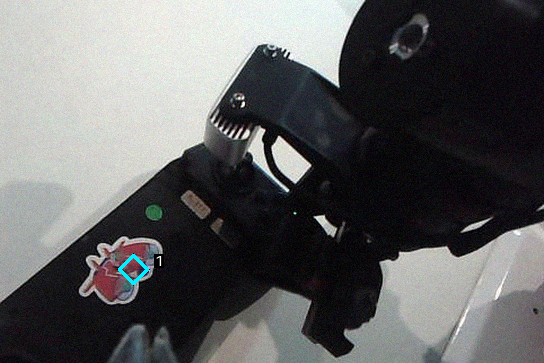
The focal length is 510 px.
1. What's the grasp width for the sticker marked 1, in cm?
3.7 cm.
